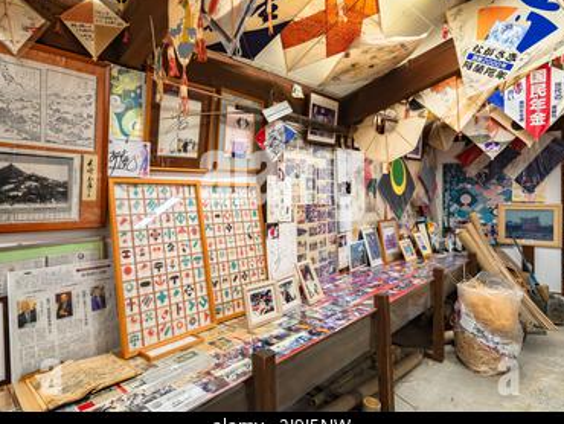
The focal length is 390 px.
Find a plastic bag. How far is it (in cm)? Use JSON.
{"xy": [488, 324], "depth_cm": 248.7}
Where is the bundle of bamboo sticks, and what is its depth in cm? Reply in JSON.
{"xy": [502, 272], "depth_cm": 313.0}
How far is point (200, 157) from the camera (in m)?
1.901
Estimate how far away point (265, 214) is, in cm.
219.6
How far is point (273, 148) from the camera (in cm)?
217.9
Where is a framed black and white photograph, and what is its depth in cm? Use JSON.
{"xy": [25, 186], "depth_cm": 140.2}
